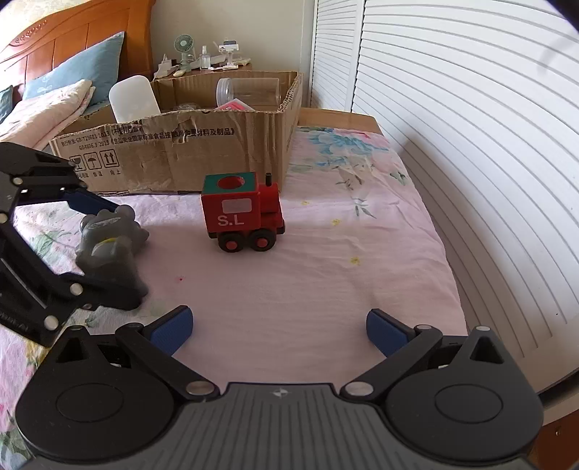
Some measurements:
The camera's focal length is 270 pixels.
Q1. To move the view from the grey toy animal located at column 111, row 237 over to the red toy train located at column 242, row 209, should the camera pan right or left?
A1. right

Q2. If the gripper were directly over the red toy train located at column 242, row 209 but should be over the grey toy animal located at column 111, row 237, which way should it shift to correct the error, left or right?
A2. left

